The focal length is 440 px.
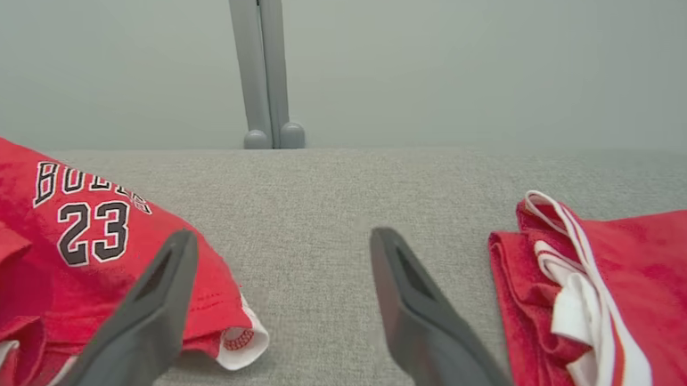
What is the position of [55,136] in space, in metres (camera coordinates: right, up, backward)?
(-0.486, 0.098, -0.683)

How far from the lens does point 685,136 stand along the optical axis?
2.333 ft

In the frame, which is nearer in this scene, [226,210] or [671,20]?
[226,210]

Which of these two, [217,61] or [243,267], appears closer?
[243,267]

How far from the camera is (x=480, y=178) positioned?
0.334m

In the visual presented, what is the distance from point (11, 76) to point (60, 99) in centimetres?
8.3

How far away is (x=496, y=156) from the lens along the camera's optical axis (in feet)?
1.205

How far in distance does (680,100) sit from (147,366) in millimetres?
799

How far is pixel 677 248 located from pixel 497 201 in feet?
0.335

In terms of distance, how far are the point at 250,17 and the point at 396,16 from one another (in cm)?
19.5

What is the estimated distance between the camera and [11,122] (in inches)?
26.23

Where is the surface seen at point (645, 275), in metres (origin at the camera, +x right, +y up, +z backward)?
(0.132, -0.037, -0.214)

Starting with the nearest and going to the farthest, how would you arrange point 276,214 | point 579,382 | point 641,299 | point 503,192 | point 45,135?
point 579,382
point 641,299
point 276,214
point 503,192
point 45,135

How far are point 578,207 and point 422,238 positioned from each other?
108mm

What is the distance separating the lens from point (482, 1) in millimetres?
603

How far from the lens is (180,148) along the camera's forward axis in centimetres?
69.6

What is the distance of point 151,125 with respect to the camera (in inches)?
26.65

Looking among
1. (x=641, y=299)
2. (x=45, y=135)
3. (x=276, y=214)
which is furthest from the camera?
(x=45, y=135)

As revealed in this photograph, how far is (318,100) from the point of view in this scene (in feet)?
2.225

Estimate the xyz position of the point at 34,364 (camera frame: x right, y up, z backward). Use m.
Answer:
(-0.122, -0.069, -0.155)

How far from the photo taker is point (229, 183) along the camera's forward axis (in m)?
0.322

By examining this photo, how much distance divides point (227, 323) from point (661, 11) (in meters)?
0.681
